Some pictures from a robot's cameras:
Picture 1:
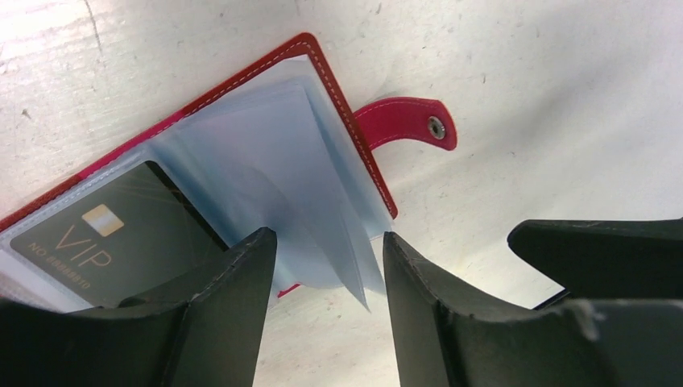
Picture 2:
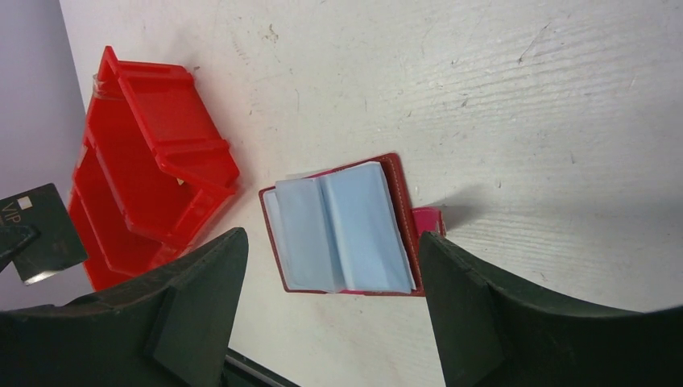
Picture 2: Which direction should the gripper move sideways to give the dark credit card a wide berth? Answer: right
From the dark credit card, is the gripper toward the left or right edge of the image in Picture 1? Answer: right
